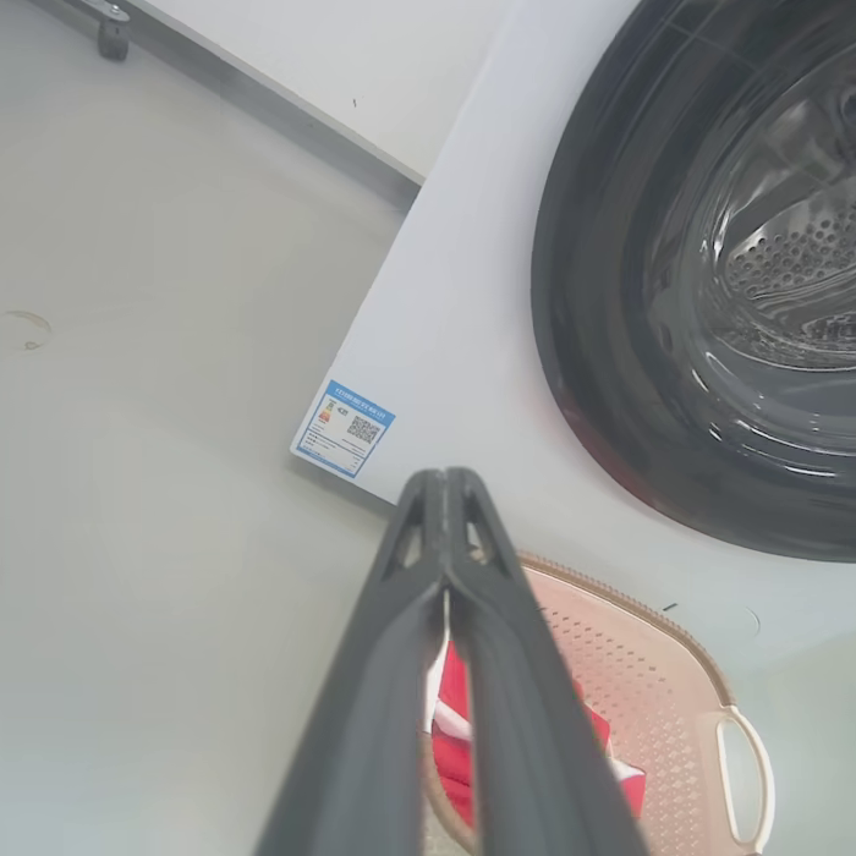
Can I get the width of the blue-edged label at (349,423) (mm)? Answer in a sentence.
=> To fit around the blue-edged label at (349,423), the fingers should spread 69 millimetres.
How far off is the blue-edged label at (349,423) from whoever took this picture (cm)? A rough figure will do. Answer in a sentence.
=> The depth of the blue-edged label at (349,423) is 59 centimetres.
